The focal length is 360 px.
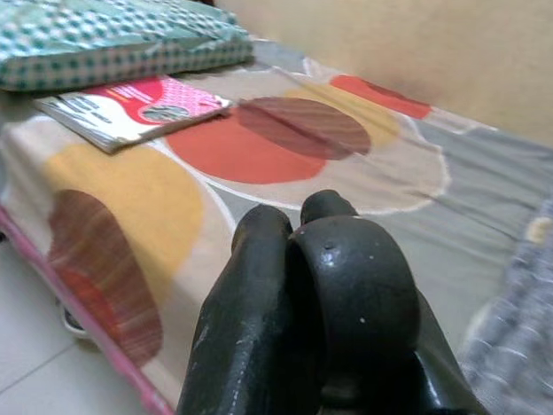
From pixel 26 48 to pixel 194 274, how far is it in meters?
0.468

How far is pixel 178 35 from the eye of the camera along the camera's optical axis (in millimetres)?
781

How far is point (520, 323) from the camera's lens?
0.361 metres

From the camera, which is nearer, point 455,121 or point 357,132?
point 357,132

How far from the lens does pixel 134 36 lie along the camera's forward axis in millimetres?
704

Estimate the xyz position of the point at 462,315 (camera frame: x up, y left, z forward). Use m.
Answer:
(-0.118, -0.204, 0.404)

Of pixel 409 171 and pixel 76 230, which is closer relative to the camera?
pixel 76 230

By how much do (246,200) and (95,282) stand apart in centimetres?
26.3

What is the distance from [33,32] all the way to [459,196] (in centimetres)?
74.8

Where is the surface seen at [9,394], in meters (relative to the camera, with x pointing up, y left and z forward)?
(-0.381, 0.546, 0.764)

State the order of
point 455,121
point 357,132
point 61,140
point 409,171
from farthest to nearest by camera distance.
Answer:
point 455,121 → point 357,132 → point 409,171 → point 61,140

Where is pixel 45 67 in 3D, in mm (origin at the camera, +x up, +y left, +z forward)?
(227, 375, 592)

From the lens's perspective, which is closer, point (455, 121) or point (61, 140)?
point (61, 140)

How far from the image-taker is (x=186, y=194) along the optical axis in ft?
1.632

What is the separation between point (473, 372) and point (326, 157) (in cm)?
40.3

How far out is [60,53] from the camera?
601mm

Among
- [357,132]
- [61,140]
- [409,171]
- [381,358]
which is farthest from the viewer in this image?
[357,132]

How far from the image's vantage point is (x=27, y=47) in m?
0.572

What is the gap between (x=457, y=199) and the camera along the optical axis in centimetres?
60.0

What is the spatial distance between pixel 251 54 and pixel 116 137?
0.537 meters

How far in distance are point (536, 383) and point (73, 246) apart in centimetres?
59.2

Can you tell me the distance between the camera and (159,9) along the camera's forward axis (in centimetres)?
80.1

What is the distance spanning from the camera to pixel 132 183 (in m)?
0.500
